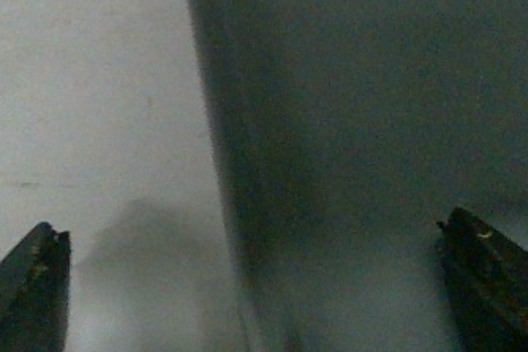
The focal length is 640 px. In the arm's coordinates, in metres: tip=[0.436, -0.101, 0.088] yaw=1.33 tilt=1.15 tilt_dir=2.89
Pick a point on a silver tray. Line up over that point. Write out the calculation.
Silver tray: at (432, 21)
Going straight down, the gripper lands at: (245, 238)
Gap right in the picture ≈ 0.044 m
Gap up in the picture ≈ 0.051 m
Picture right, in the arm's axes = (cos(yaw), sin(yaw)) = (cos(1.33), sin(1.33)) = (0.238, 0.971)
Picture up, in the arm's axes = (-sin(yaw), cos(yaw)) = (-0.971, 0.238)
Move = gap right · picture right + gap up · picture up = 0.044 · (0.238, 0.971) + 0.051 · (-0.971, 0.238) = (-0.039, 0.055) m
New position = tip + move = (0.436, -0.101) + (-0.039, 0.055) = (0.397, -0.046) m
Length of the move = √((-0.039)² + 0.055²) = 0.067 m
Lined up before the move (within 0.02 m)? 0.067 ≥ 0.02, so no
